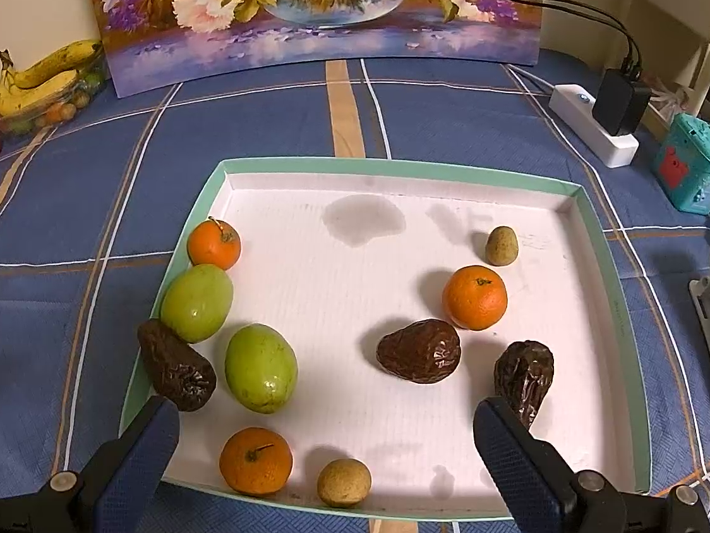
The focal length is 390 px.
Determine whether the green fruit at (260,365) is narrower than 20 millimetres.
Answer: no
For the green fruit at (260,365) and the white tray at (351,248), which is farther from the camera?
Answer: the white tray
